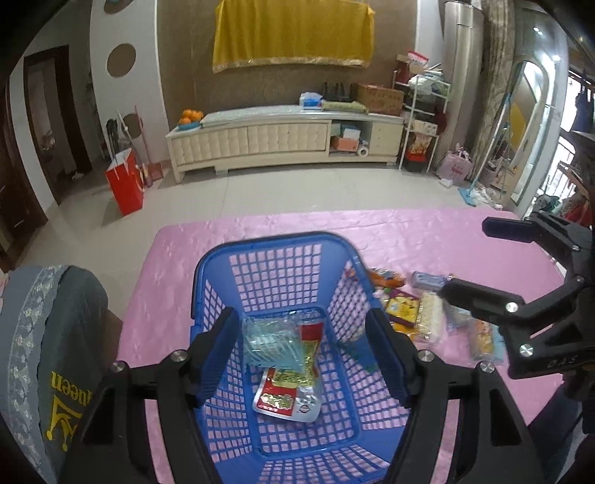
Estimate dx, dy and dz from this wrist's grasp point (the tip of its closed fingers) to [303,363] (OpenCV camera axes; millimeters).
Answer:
(3, 109, 130)

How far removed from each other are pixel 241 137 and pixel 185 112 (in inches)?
18.65

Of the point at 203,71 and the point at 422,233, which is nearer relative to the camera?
the point at 422,233

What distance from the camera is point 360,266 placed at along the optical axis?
0.242 meters

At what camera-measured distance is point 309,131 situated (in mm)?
1399

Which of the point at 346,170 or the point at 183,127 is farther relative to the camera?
the point at 346,170

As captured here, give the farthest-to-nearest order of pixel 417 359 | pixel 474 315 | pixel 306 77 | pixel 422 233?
pixel 306 77
pixel 422 233
pixel 474 315
pixel 417 359

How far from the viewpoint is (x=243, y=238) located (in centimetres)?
45.5

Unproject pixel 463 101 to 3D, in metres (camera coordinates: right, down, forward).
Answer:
(1.278, -1.158, 1.155)

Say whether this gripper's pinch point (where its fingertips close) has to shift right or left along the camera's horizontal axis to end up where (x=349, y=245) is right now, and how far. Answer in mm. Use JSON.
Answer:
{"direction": "right", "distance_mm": 57}

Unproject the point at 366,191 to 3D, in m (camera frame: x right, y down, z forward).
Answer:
(0.422, -0.367, 1.394)

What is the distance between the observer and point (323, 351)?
294mm

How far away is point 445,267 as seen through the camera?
405mm

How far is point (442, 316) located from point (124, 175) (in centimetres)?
162.7

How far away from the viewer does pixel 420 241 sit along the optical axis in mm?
456

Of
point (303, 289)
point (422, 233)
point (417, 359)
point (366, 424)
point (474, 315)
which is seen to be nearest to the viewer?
point (417, 359)

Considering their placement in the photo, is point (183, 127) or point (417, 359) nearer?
point (417, 359)

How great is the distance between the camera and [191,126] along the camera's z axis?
1.247m

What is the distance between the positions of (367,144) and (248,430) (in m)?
1.749

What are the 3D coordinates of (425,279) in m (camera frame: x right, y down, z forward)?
(0.223, 0.055, 0.363)

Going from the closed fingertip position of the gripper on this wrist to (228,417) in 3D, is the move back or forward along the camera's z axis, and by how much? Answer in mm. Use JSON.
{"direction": "forward", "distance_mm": 50}

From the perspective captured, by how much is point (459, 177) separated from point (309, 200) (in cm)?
133.9

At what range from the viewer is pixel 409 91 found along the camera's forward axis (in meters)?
1.254

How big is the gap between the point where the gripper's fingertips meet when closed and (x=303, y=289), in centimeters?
19.0

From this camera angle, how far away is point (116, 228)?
44.40 inches

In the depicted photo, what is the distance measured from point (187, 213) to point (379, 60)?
72.02 inches

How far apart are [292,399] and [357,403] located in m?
0.081
